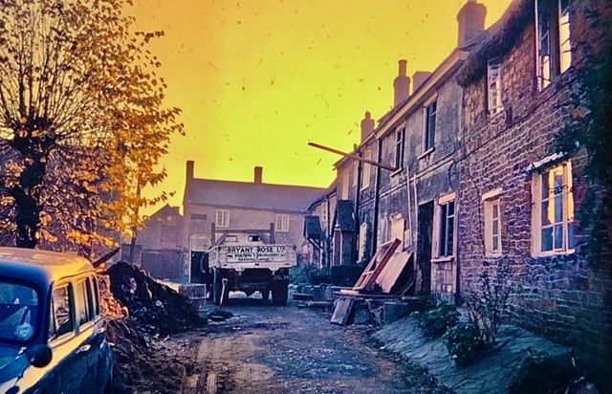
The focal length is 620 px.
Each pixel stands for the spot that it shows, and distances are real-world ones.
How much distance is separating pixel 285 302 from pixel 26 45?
538 inches

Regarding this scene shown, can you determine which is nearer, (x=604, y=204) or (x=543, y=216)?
(x=604, y=204)

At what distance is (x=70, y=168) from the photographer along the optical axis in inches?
370

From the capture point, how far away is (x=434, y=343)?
10102 mm

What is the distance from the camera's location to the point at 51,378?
357 centimetres

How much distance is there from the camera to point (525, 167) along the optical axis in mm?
9602

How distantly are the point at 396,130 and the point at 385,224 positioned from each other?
319 cm

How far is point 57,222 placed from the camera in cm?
954

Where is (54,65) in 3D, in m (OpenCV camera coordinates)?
(-3.65, -1.91, 8.95)

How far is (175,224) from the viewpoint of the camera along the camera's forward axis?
61.7m

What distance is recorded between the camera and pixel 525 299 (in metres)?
9.23

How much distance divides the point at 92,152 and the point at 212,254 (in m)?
11.7

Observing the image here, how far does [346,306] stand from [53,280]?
11.5 metres

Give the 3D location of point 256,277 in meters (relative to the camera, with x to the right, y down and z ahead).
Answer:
(-1.62, 2.66, 20.25)

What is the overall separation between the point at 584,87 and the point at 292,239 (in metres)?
49.7

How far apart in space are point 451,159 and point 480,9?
5.33 meters

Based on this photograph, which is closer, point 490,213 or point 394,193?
point 490,213

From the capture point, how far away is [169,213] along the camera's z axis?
62.5 m

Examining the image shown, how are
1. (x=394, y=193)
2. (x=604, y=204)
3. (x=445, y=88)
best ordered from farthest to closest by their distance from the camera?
1. (x=394, y=193)
2. (x=445, y=88)
3. (x=604, y=204)

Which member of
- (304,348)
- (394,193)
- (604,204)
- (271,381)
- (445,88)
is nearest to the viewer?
(604,204)

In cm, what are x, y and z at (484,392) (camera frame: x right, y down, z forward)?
(206, 226, 711)

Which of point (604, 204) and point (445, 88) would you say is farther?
point (445, 88)

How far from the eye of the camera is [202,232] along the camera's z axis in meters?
52.6
